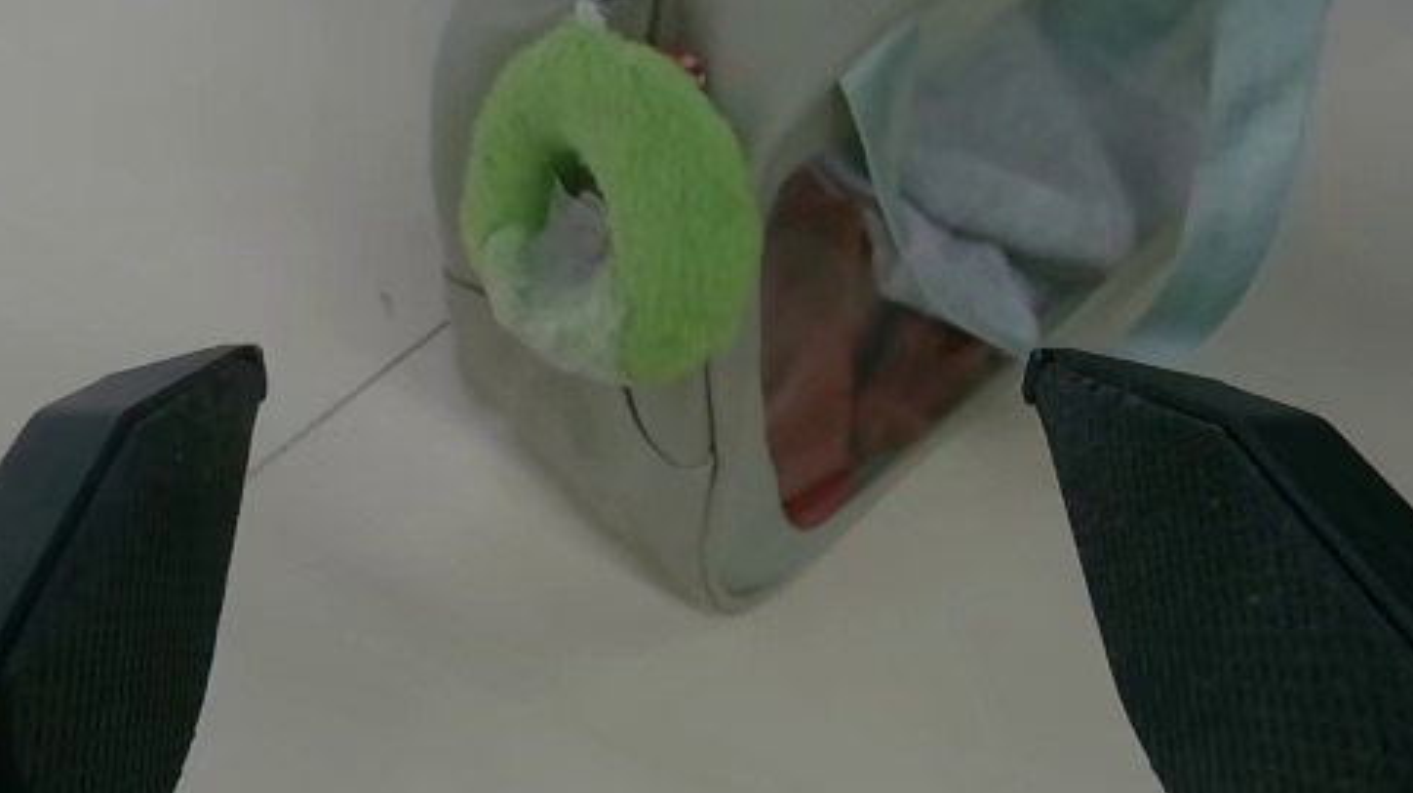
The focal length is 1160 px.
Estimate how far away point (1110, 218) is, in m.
0.295
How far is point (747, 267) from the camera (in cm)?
17.9
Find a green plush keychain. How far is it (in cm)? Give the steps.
Pixel: (615, 203)
Edge pixels: (525, 343), (699, 82)
Apparent size = sqrt((699 - 525)**2 + (343 - 82)**2) = 314 px
True size ~ 5.2 cm
Depth = focal length * true size / apparent size = 1160 * 5.2 / 314 = 19.2 cm
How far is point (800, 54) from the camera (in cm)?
18.6
